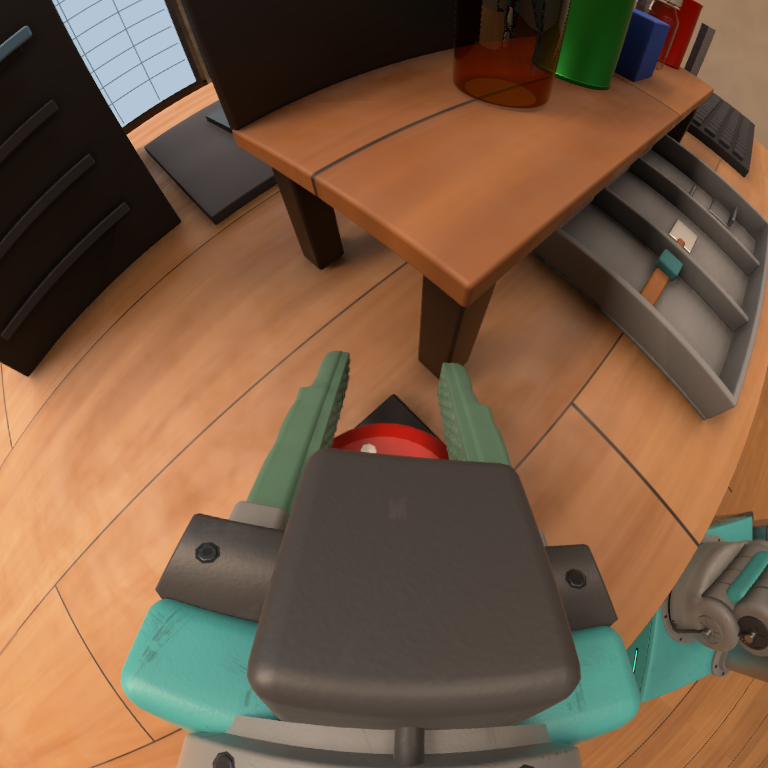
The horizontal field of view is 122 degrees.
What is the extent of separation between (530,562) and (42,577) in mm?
348

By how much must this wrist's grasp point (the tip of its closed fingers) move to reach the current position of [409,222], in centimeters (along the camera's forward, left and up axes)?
(-6.4, -0.3, 4.5)

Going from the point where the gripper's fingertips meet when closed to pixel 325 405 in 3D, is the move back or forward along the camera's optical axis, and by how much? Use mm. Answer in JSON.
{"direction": "back", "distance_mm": 47}

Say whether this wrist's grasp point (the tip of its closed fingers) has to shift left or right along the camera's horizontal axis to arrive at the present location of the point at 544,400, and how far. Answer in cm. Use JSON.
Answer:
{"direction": "right", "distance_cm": 8.9}

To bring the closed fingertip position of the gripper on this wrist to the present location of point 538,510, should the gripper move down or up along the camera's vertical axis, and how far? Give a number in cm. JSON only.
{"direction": "down", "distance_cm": 7.4}

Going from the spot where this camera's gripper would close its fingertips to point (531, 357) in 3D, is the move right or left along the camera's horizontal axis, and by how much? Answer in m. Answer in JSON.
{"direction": "right", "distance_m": 0.085}

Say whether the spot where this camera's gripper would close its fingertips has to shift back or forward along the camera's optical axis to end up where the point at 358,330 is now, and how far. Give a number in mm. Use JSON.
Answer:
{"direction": "forward", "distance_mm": 50}

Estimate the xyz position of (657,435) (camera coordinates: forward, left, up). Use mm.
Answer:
(183, -175, -33)

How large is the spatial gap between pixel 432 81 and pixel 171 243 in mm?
247

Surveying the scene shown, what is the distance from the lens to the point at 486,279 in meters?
0.098

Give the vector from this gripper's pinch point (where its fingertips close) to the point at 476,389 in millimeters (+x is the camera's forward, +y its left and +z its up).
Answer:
(33, -48, -8)

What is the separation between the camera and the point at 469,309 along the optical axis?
0.133 m

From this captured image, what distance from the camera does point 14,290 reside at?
174 millimetres

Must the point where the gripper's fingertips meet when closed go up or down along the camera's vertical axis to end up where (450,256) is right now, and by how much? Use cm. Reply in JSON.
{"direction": "up", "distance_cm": 3.2}

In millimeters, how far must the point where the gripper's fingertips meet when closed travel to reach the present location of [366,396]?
40

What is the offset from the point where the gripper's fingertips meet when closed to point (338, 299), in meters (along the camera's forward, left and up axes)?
(0.059, 0.034, 0.050)

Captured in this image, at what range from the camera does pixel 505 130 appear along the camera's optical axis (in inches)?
4.86

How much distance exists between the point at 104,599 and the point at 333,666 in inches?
10.46

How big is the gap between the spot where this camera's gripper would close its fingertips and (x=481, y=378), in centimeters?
6.2

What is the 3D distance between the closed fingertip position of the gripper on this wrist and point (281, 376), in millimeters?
79
